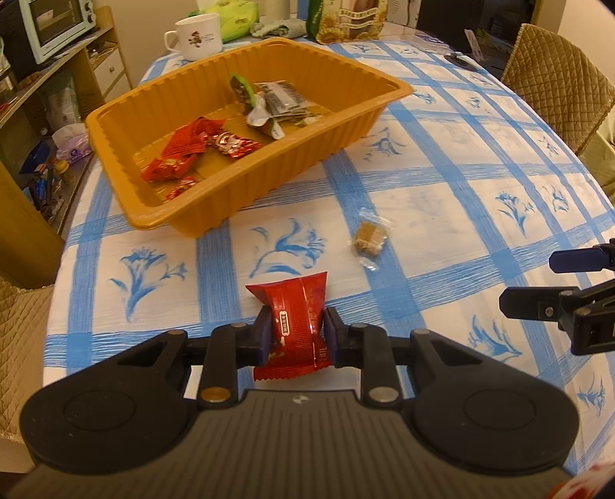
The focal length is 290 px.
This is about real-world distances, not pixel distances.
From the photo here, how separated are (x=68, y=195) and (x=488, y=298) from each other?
0.987 meters

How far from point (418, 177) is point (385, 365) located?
22.9 centimetres

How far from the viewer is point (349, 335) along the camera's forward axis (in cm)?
10.0

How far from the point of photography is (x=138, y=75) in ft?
3.381

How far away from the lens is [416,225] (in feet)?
0.736

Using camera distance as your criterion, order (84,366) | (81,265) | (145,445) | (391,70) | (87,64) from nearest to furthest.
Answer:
(145,445)
(84,366)
(81,265)
(391,70)
(87,64)

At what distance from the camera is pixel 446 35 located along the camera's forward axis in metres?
0.793

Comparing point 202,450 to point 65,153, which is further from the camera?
point 65,153

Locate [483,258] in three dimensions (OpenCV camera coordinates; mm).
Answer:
(156, 13, 208)

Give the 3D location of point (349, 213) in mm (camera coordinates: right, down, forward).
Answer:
(40, -23, 228)

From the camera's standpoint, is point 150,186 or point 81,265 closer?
point 81,265

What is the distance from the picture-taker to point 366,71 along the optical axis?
0.857 feet

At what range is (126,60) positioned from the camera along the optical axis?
3.100 feet

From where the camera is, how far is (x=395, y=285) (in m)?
0.194

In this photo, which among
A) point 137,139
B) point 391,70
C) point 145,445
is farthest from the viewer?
point 391,70

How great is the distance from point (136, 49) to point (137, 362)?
1.424 meters

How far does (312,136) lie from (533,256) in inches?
9.29

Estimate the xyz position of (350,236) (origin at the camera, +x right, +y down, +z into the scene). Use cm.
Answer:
(3.8, -0.5, 21.6)

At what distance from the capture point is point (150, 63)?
998mm

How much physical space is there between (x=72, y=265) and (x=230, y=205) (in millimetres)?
159

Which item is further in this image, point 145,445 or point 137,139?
point 137,139

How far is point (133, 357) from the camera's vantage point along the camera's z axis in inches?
2.83

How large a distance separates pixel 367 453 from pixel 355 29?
668mm
